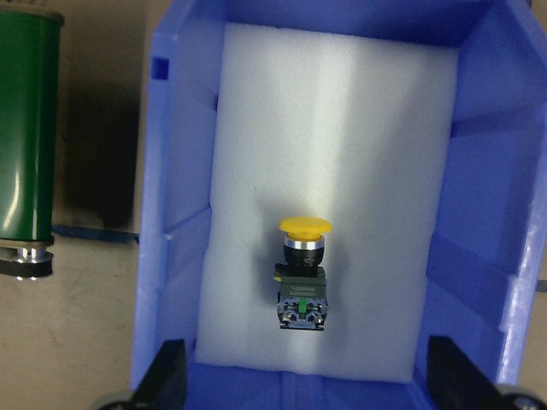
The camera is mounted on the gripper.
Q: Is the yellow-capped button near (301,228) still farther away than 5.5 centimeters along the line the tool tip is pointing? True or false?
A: True.
